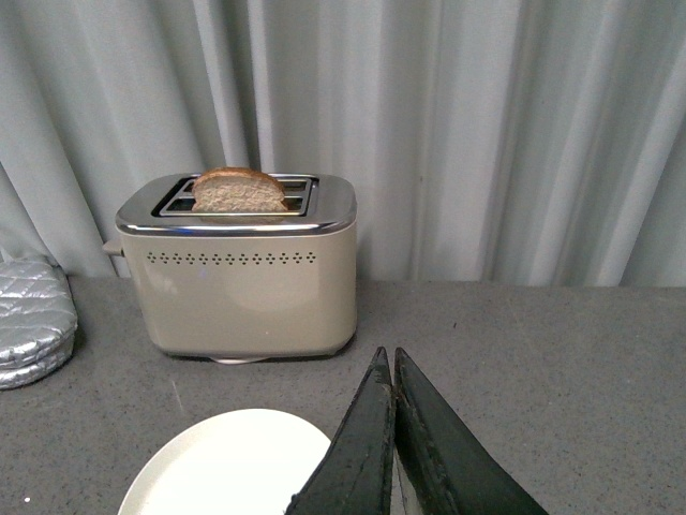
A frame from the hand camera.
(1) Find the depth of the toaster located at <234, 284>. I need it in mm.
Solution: about 438 mm
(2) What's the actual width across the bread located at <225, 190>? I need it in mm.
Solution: about 46 mm
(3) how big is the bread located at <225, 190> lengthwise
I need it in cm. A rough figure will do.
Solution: about 9 cm
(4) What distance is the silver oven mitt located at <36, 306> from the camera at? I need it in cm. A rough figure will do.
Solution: about 54 cm
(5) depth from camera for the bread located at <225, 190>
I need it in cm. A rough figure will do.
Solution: about 42 cm
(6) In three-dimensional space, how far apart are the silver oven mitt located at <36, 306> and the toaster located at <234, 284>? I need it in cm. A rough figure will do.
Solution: about 30 cm
